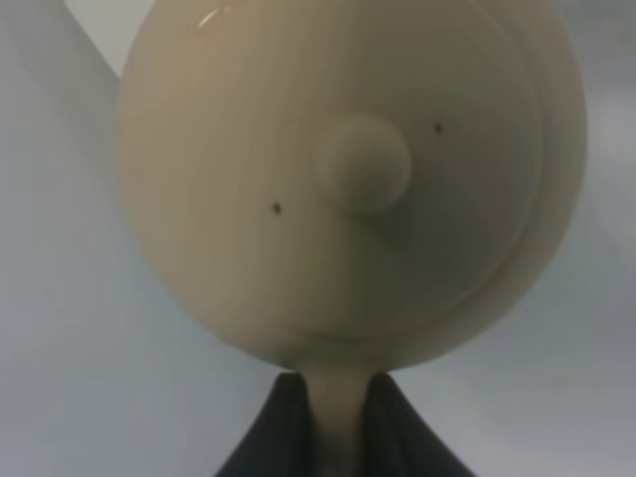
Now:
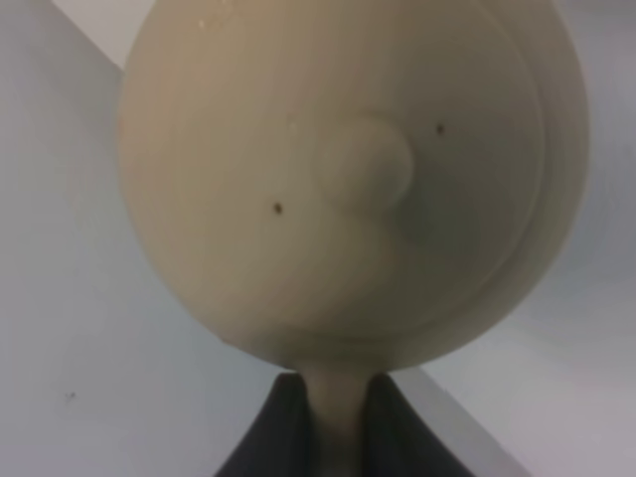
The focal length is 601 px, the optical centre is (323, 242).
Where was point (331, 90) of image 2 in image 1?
[334, 90]
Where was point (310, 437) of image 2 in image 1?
on the gripper
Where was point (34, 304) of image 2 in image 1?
out of view
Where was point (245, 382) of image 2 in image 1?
[161, 379]
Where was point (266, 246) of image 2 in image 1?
[240, 232]
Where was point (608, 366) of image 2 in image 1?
[521, 411]
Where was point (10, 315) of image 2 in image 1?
out of view
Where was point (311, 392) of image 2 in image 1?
on the gripper
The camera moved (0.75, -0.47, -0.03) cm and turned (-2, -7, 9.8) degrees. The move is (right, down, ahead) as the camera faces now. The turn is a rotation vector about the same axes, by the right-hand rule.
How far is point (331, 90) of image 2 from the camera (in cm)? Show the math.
In image 1: (334, 90)
Lens distortion: small
Corrected for the turn = (334, 90) rotated by (2, 7, -9.8) degrees = (380, 60)
Shift in x = 380 - 331 = 49 px
Pixels from centre = 380 - 323 = 57 px
Depth = (focal length * move right - pixels from centre * move ahead) / shift = (601 * 0.75 - 57 * (-0.03)) / 49 = (450.75 - (-1.71)) / 49 = 452.46 / 49 = 9.2 cm
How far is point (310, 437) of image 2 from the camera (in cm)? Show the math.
In image 1: it moves with the camera, so can't triangulate
Estimated depth ~ 10.5 cm
